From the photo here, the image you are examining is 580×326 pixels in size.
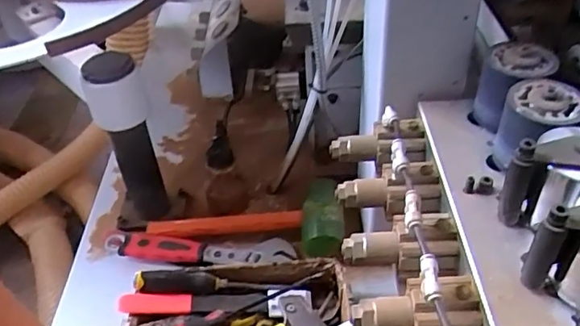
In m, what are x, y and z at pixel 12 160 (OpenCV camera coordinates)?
(-0.917, -0.009, 1.797)

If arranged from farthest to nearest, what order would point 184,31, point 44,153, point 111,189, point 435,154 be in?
1. point 44,153
2. point 184,31
3. point 111,189
4. point 435,154

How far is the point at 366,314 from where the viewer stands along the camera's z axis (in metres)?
0.450

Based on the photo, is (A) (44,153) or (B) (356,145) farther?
(A) (44,153)

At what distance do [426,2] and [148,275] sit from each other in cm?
48.8

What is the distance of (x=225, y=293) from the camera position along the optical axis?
2.450 ft

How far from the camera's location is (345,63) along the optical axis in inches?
32.74

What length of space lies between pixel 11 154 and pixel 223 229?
48.48 inches

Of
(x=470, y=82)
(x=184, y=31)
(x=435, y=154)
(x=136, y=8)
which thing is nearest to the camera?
(x=435, y=154)

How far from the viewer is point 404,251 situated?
1.615 ft

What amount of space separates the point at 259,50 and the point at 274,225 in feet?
1.278

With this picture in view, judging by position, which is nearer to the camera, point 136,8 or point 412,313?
point 412,313

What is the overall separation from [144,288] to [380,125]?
38.5 cm

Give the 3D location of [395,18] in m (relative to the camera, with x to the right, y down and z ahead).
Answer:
(0.123, -0.169, 0.635)

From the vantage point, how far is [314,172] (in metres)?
0.986

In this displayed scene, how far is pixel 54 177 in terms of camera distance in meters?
1.701

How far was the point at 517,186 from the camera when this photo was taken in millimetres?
465

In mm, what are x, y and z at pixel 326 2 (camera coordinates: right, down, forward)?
(52, -225, 764)

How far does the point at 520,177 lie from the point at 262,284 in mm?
412

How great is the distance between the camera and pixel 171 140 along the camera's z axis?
1092mm

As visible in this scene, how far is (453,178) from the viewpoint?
534mm

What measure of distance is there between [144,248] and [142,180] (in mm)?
128

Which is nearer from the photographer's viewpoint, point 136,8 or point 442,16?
point 442,16
